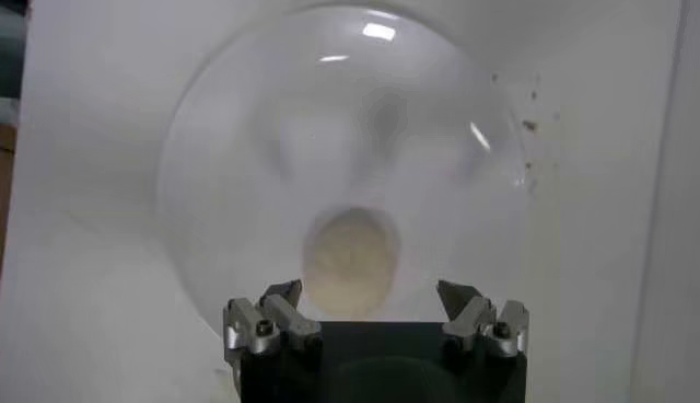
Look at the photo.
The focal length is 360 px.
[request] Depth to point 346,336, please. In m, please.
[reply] 0.156 m
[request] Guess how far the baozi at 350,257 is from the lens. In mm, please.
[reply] 325 mm
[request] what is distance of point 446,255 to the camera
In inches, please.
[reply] 13.4 in
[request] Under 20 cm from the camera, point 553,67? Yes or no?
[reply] No
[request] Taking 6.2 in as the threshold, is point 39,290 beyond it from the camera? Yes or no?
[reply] Yes
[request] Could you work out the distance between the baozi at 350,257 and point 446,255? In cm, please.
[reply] 9.2 cm
